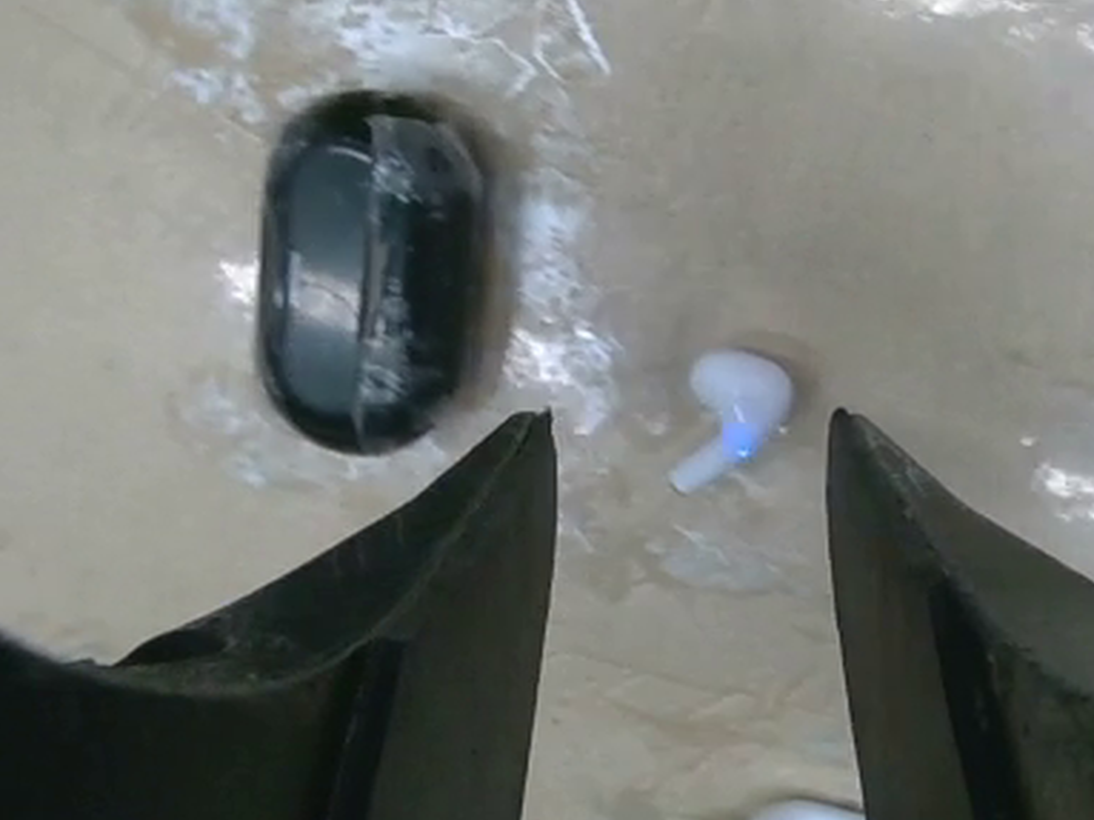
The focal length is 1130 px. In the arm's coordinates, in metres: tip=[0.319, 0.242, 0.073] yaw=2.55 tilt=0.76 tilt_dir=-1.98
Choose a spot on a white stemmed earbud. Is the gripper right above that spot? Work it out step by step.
White stemmed earbud: pixel (744, 387)
Going straight down, the gripper lands at: (750, 357)
Error right in the picture ≈ -0.002 m
Error up in the picture ≈ -0.006 m
Picture right, in the arm's axes = (cos(yaw), sin(yaw)) = (cos(2.55), sin(2.55)) = (-0.830, 0.558)
Picture up, in the arm's axes = (-sin(yaw), cos(yaw)) = (-0.558, -0.830)
Move = error right × picture right + error up × picture up = -0.002 × (-0.830, 0.558) + (-0.006) × (-0.558, -0.830) = (0.005, 0.004) m
Goal = tip + move = (0.319, 0.242) + (0.005, 0.004) = (0.324, 0.246) m
Length of the move = √(0.005² + 0.004²) = 0.006 m
Lined up (within 0.02 m)? 0.006 < 0.02, so yes
